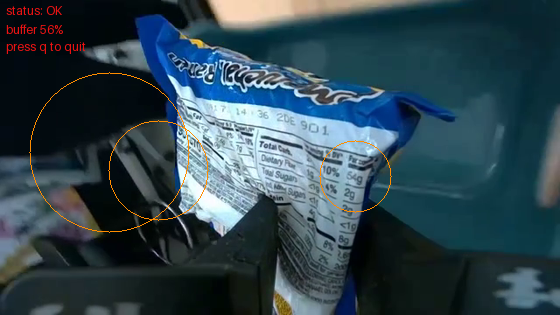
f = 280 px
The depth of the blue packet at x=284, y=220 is 4 in.
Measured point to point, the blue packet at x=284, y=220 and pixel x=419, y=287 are 2 in apart.
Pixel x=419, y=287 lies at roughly 2 in from the camera.
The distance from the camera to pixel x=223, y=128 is 4 in.
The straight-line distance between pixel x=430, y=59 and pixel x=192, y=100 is 6 in.
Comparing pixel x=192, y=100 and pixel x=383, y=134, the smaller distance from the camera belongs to pixel x=383, y=134.
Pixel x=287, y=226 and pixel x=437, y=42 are 6 in apart.
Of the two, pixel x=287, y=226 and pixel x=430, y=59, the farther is pixel x=430, y=59.
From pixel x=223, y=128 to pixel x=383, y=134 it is 2 in.
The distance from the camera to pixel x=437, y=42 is 7 in.
